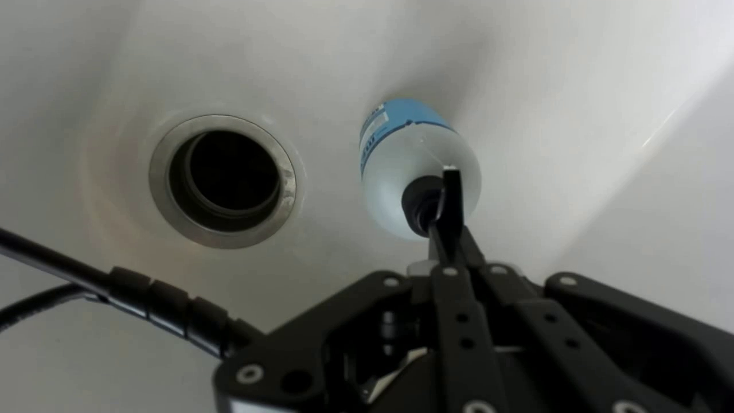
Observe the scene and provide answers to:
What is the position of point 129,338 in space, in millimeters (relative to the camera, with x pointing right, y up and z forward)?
(-216, -116, 377)

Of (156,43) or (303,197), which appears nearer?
(156,43)

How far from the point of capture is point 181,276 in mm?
362

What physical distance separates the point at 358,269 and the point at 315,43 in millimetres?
191

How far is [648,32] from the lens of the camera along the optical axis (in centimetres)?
31.7

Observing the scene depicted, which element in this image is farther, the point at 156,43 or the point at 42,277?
the point at 42,277

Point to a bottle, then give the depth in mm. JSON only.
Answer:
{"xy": [418, 198], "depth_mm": 187}

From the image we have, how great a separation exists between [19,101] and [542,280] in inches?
17.16

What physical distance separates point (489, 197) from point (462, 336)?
11.08 inches

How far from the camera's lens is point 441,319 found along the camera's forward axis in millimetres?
97

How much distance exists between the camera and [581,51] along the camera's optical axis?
1.044 ft

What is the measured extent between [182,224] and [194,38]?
14.7cm

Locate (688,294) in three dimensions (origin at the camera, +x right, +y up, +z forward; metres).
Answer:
(0.292, -0.079, 0.386)

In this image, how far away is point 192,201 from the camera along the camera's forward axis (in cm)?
35.5

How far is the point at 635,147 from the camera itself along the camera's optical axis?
0.35 m

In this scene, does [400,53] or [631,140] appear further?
[631,140]

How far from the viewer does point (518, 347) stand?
3.89 inches

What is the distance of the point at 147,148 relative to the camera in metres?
0.32
